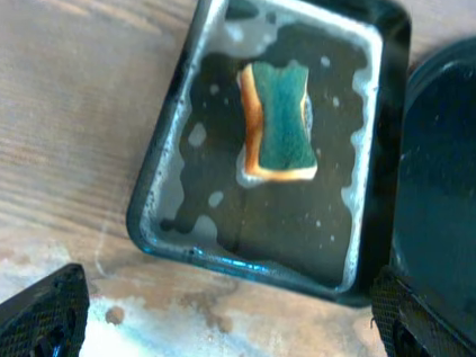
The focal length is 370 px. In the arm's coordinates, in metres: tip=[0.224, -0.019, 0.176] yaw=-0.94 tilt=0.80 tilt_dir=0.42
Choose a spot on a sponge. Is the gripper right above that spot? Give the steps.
Sponge: pixel (279, 152)
Spot straight below the gripper: (177, 280)
Offset right in the picture: about 0.070 m
Offset up in the picture: about 0.092 m
Picture right, in the arm's axes = (cos(yaw), sin(yaw)) = (cos(-0.94), sin(-0.94)) = (0.590, -0.808)
Picture up, in the arm's axes = (-sin(yaw), cos(yaw)) = (0.808, 0.590)
Move = offset right * picture right + offset up * picture up = 0.070 * (0.590, -0.808) + 0.092 * (0.808, 0.590) = (0.116, -0.002) m
Goal = tip + move = (0.224, -0.019) + (0.116, -0.002) = (0.340, -0.021) m
Length of the move = sqrt(0.116^2 + (-0.002)^2) = 0.116 m
Lined up (within 0.02 m)? 0.116 >= 0.02, so no
